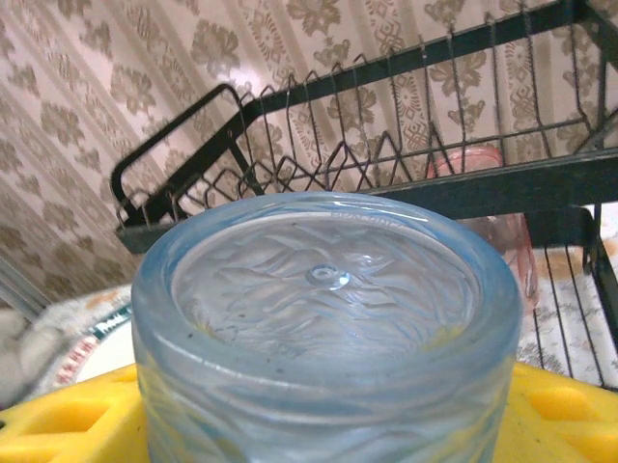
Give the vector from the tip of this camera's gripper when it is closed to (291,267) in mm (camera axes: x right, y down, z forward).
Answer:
(-7, -25, 20)

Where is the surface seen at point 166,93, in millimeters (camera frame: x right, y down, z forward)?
(-206, -196, 530)

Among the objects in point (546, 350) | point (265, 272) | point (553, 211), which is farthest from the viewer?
point (553, 211)

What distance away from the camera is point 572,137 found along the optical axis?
1.680 feet

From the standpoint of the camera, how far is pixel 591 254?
12.80 inches

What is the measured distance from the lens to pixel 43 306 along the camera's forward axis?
825mm

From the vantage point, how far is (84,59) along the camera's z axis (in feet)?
1.680

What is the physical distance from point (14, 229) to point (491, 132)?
853mm

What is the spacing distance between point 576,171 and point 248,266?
0.344ft

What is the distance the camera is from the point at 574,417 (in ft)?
0.226

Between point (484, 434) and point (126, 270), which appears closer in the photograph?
point (484, 434)

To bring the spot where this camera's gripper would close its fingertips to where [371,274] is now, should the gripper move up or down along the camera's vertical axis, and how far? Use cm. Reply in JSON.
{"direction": "up", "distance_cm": 2.3}

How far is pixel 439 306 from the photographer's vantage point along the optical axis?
9.6 cm

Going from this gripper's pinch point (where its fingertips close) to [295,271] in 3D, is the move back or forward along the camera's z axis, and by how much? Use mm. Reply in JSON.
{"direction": "forward", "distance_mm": 20}

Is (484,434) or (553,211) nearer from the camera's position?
(484,434)

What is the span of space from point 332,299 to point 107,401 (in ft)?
0.199

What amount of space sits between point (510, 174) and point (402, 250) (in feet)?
0.158

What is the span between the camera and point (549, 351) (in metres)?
0.317

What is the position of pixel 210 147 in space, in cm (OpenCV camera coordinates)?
(-8.2, -6.8, 30.5)

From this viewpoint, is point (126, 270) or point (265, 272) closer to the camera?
point (265, 272)

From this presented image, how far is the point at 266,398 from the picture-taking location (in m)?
0.055

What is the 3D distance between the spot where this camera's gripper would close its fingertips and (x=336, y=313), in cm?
2.0

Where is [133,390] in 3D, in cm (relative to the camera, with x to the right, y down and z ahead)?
(-3.6, 3.2, 7.5)

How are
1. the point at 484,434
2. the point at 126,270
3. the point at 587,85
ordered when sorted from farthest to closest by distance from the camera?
1. the point at 126,270
2. the point at 587,85
3. the point at 484,434

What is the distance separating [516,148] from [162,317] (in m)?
0.574

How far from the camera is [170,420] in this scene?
6.2 cm

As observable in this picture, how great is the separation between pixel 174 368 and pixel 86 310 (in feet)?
2.539
